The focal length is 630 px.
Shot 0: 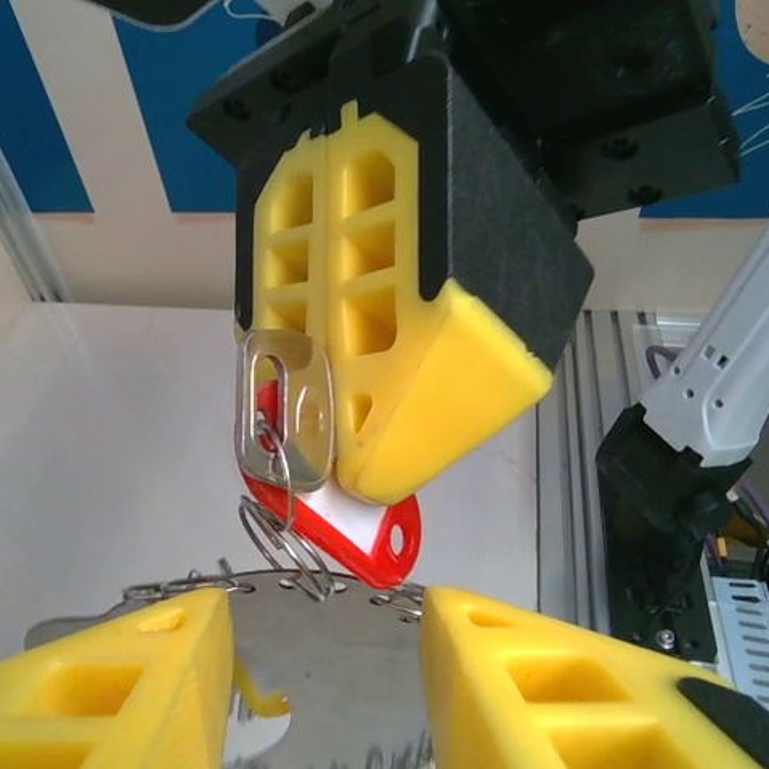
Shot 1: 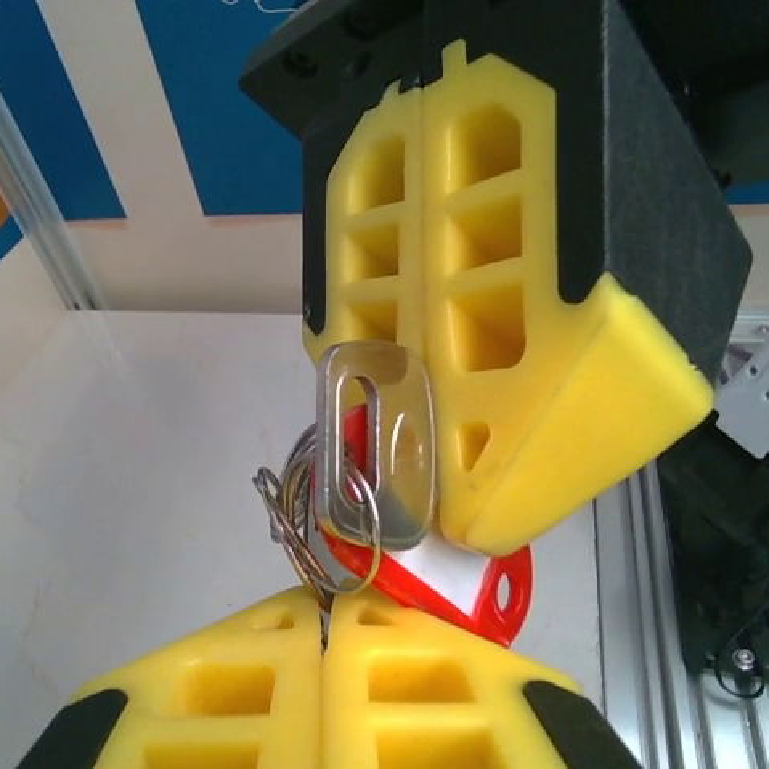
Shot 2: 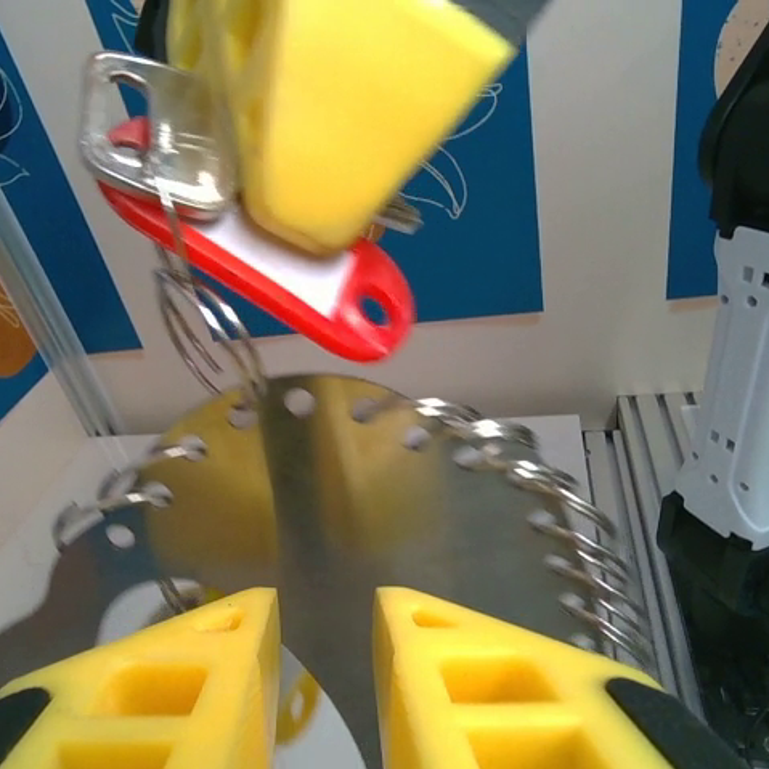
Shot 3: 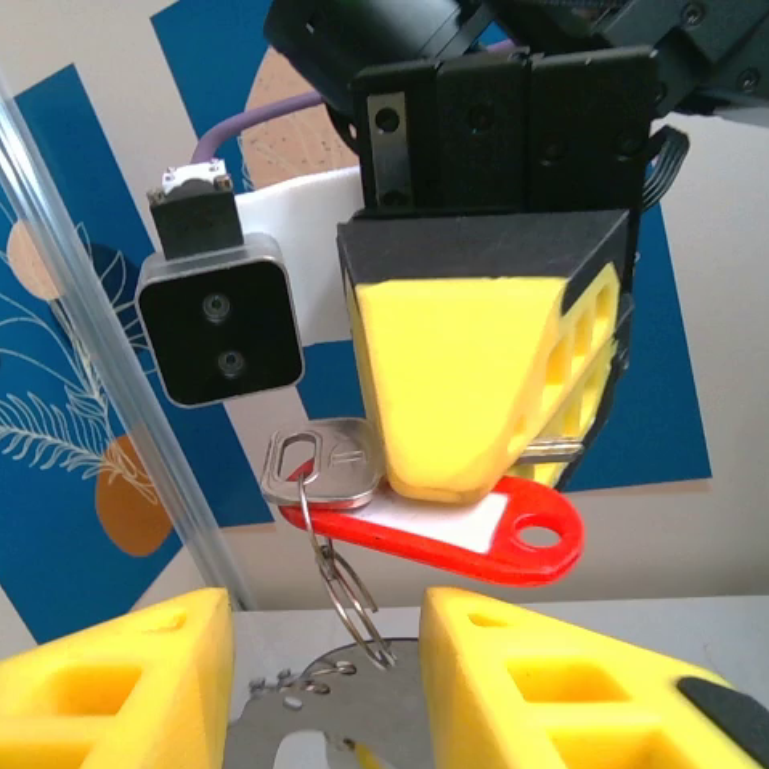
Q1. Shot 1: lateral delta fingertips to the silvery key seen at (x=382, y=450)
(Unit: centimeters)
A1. 0.7 cm right

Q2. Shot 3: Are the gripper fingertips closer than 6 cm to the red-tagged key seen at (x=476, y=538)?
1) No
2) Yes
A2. 2) Yes

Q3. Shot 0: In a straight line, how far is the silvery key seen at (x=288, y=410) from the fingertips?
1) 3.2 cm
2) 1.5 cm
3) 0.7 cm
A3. 1) 3.2 cm

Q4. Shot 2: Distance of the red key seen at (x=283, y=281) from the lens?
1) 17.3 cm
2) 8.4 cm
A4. 2) 8.4 cm

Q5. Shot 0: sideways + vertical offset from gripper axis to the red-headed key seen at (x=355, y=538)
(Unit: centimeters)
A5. 0.5 cm right, 0.2 cm up

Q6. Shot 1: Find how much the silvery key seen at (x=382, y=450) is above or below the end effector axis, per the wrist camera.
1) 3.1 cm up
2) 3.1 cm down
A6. 1) 3.1 cm up

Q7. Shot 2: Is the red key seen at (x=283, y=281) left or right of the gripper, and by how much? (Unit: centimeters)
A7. 0.6 cm left

